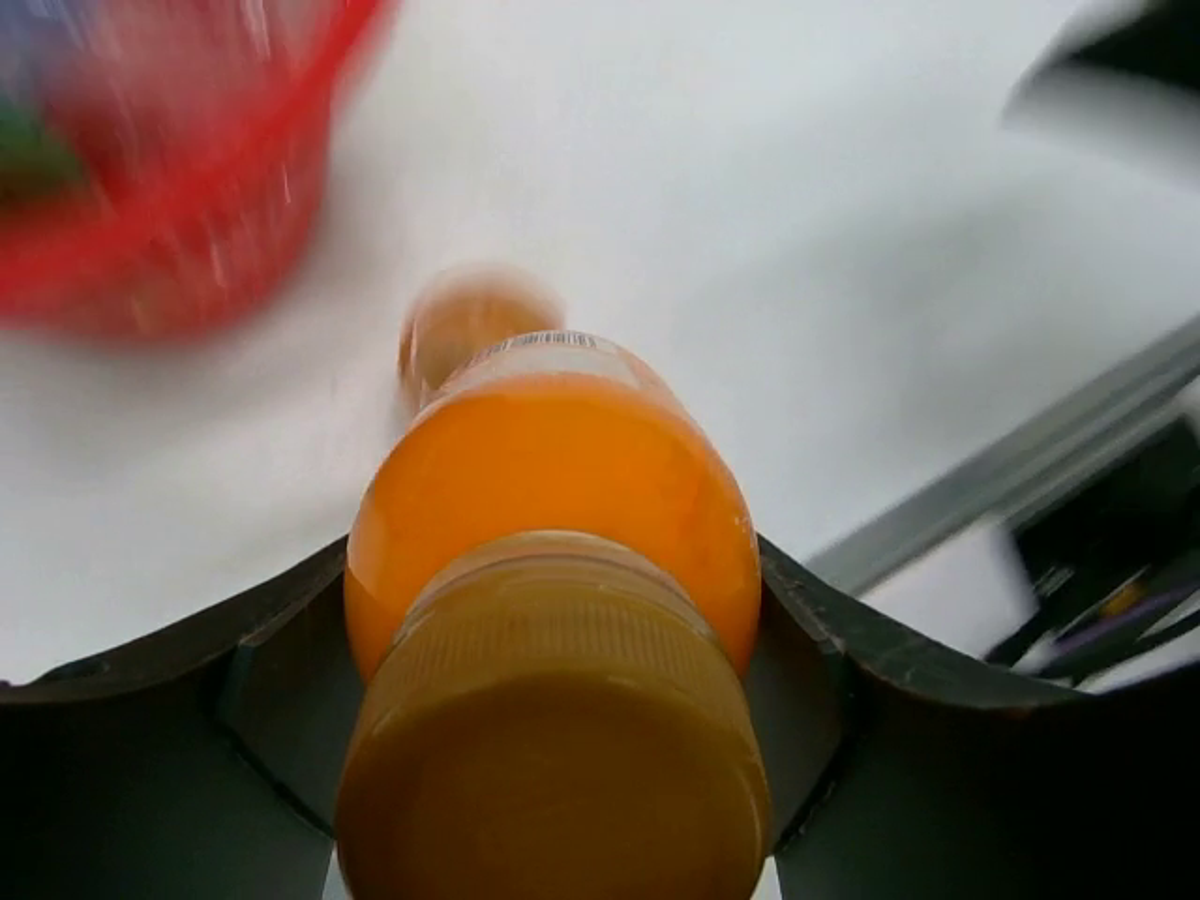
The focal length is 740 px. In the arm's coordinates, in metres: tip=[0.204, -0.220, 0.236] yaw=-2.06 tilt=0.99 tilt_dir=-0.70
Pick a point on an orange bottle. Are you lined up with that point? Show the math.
Orange bottle: at (552, 567)
Where the gripper would land, going straight down: (559, 539)
Error right in the picture ≈ -0.020 m
Error up in the picture ≈ 0.001 m
Picture right, in the arm's axes = (cos(yaw), sin(yaw)) = (cos(-2.06), sin(-2.06)) = (-0.470, -0.883)
Picture up, in the arm's axes = (-sin(yaw), cos(yaw)) = (0.883, -0.470)
Move = error right · picture right + error up · picture up = -0.020 · (-0.470, -0.883) + 0.001 · (0.883, -0.470) = (0.010, 0.017) m
Target = tip + move = (0.204, -0.220) + (0.010, 0.017) = (0.214, -0.203) m
Distance to move = √(0.010² + 0.017²) = 0.01972 m
Lined up (within 0.02 m)? 0.01972 < 0.02, so yes
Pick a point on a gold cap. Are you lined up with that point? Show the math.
Gold cap: at (552, 749)
Where the gripper would land, going straight down: (559, 539)
Error right in the picture ≈ -0.022 m
Error up in the picture ≈ -0.014 m
Picture right, in the arm's axes = (cos(yaw), sin(yaw)) = (cos(-2.06), sin(-2.06)) = (-0.470, -0.883)
Picture up, in the arm's axes = (-sin(yaw), cos(yaw)) = (0.883, -0.470)
Move = error right · picture right + error up · picture up = -0.022 · (-0.470, -0.883) + (-0.014) · (0.883, -0.470) = (-0.002, 0.026) m
Target = tip + move = (0.204, -0.220) + (-0.002, 0.026) = (0.202, -0.194) m
Distance to move = √((-0.002)² + 0.026²) = 0.026 m
Lined up (within 0.02 m)? 0.026 ≥ 0.02, so no
